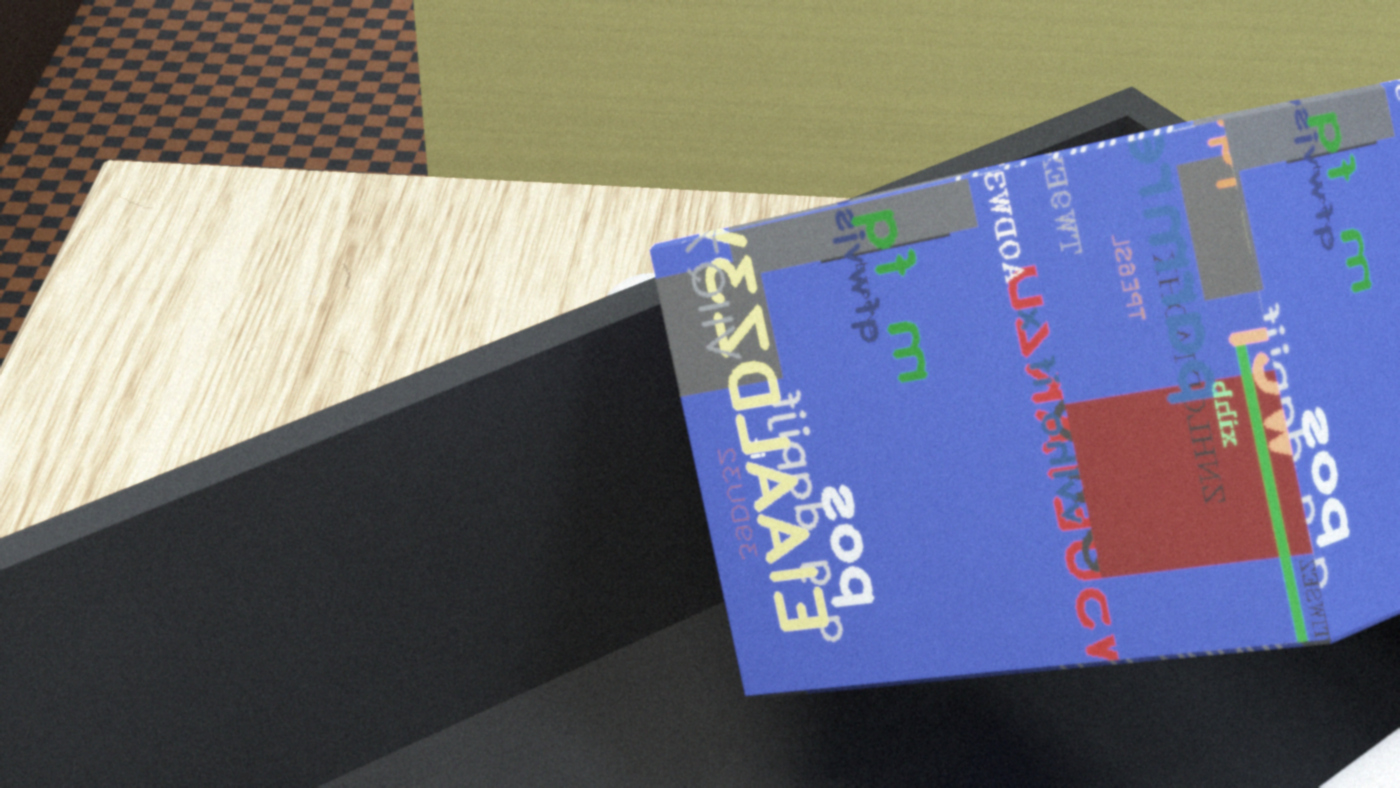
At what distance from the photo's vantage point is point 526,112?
114.0cm

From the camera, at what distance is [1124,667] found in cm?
59.3

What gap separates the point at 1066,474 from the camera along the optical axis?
19.24 inches

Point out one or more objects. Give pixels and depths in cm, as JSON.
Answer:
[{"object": "box", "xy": [1057, 405], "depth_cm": 48.8}]

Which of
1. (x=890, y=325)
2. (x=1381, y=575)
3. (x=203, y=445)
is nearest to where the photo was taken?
(x=1381, y=575)

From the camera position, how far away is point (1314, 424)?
0.467m

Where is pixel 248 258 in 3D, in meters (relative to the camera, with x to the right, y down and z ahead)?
(-0.097, -0.029, 0.711)

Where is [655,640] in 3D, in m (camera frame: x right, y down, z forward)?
(-0.008, 0.045, 0.602)

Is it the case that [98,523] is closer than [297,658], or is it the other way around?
[98,523]

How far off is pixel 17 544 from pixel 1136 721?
19.9cm

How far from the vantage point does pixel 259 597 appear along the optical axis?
1.780ft

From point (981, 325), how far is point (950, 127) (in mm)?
634

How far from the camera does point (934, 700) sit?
0.587 m

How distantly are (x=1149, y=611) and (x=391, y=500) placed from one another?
0.444ft

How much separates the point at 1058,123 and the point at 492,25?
0.538m

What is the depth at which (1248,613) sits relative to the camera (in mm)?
472

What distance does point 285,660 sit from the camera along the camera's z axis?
1.815 ft

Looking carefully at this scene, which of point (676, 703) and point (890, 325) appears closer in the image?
point (890, 325)
